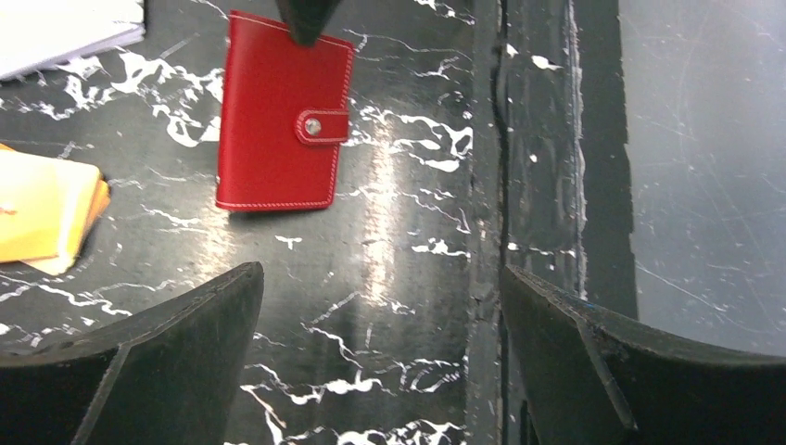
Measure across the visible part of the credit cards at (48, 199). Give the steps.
Physical size: about 6.3 cm
Endpoints: (33, 266), (58, 159)
Size in pixels = sqrt((58 - 33)^2 + (266 - 159)^2) = 110 px
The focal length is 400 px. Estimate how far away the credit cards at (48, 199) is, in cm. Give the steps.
Depth = focal length * physical size / size in pixels = 400 * 6.3 / 110 = 22.9 cm
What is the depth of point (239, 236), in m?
0.260
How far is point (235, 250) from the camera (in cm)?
25.8
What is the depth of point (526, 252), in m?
0.316
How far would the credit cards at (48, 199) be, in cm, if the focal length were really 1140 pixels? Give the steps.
Depth = focal length * physical size / size in pixels = 1140 * 6.3 / 110 = 65.3 cm
